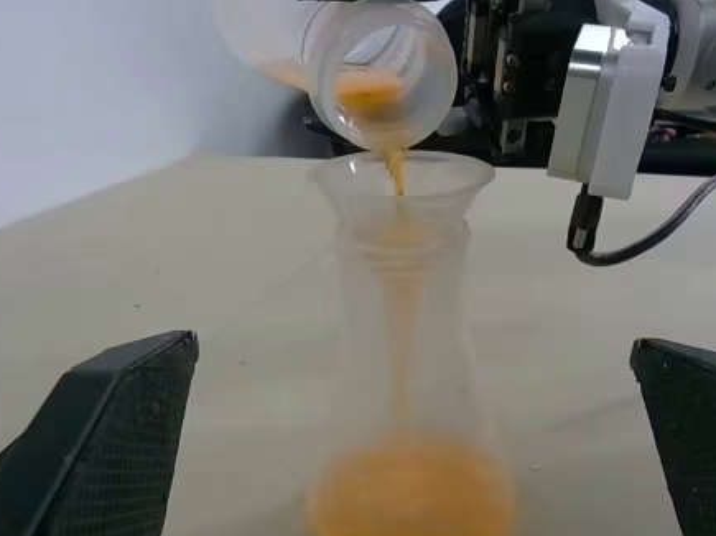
What's the distance to the spot at pixel (x=469, y=58) from the camera position? Answer in inches. No need to be exact.
Answer:
10
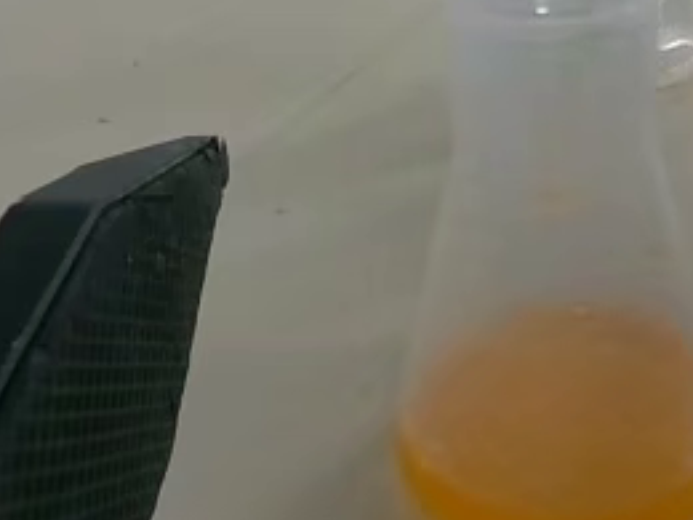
What's the distance to the spot at pixel (x=118, y=449) from the camera position? Answer in inches. No need to be exact.
Answer:
3
